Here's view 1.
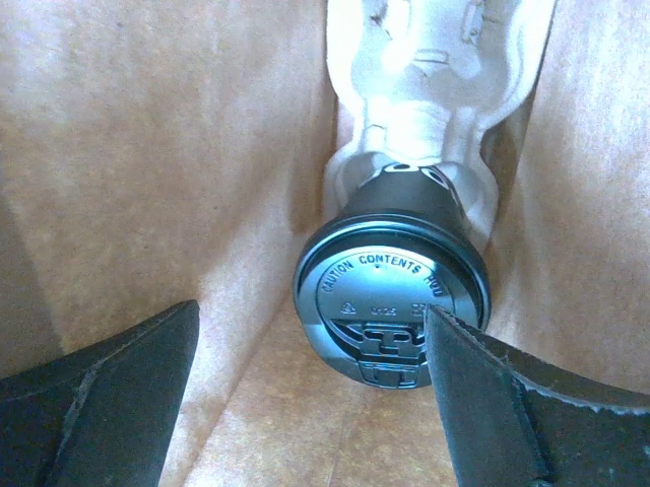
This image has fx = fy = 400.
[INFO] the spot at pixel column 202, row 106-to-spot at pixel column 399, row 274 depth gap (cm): 3
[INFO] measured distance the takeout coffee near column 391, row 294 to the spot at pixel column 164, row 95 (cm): 11
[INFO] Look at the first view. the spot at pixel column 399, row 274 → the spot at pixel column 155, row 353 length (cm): 9
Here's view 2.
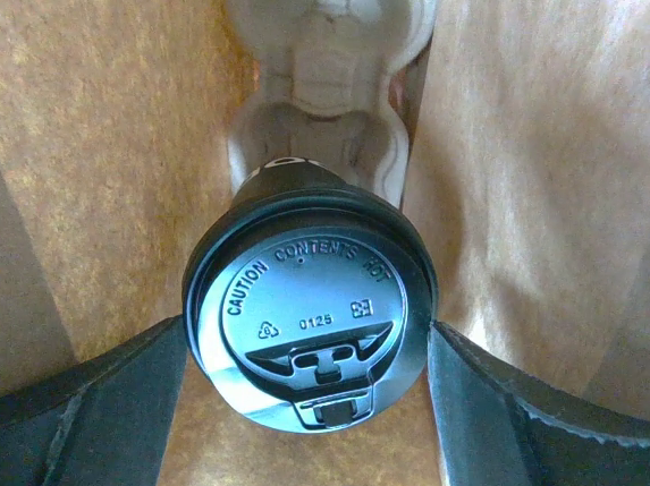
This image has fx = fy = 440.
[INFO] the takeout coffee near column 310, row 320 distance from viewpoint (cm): 13
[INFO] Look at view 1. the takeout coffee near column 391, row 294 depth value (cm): 16
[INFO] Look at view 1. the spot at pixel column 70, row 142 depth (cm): 9
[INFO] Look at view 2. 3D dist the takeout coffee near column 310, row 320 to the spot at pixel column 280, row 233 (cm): 3
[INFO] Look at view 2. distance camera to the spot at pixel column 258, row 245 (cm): 12
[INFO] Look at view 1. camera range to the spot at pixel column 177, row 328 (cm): 13
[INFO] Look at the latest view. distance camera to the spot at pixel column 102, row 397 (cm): 9
